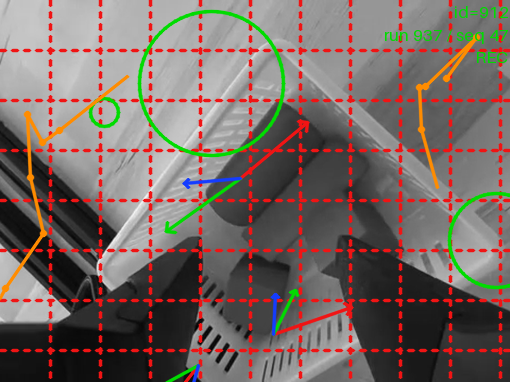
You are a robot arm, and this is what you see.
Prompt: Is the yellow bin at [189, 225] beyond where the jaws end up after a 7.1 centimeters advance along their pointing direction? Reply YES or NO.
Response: YES

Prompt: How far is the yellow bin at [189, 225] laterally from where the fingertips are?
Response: I need to move sideways to line up with the yellow bin at [189, 225], and the move is 4.5 centimeters to the left.

